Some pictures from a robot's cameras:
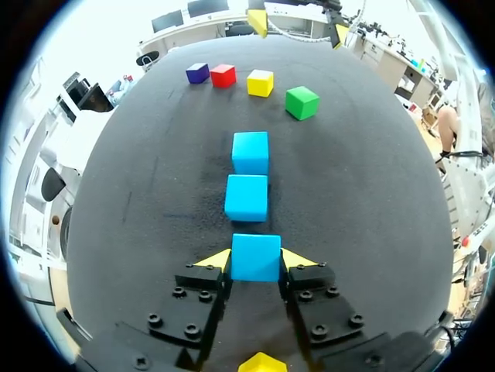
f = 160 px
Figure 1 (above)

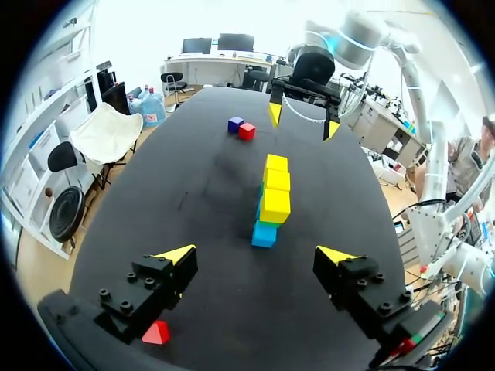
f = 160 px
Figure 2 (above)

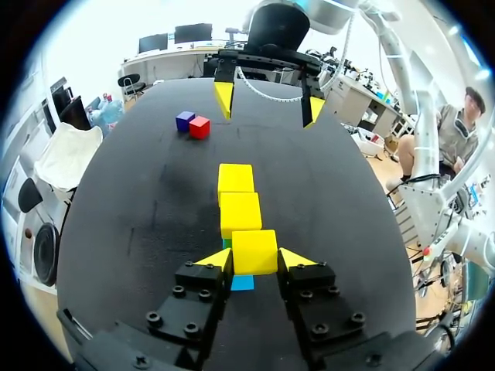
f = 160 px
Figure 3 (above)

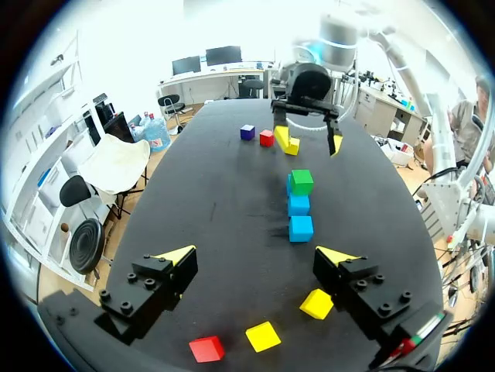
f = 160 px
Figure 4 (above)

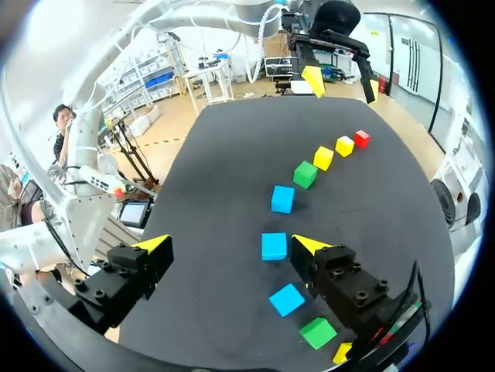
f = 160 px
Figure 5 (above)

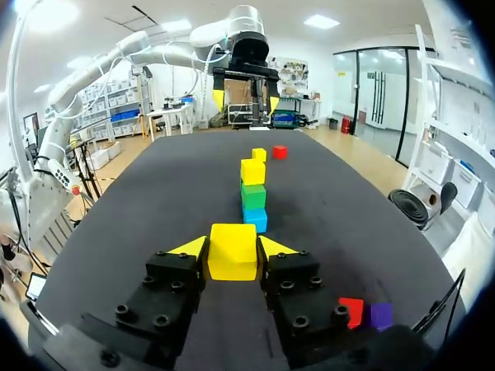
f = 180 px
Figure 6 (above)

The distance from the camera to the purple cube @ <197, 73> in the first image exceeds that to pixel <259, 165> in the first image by 7.9 cm.
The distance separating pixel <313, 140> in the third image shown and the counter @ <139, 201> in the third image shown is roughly 37.4 cm.
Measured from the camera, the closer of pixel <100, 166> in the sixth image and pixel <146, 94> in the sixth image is pixel <100, 166> in the sixth image.
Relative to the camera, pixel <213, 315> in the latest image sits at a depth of 14.4 cm.
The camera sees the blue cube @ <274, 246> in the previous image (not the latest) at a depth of 18.4 cm.
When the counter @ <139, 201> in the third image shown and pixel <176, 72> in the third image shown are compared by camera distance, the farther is pixel <176, 72> in the third image shown.
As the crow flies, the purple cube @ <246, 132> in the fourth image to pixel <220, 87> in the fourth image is 299.7 cm.
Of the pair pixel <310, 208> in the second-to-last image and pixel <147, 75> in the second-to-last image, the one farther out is pixel <147, 75> in the second-to-last image.
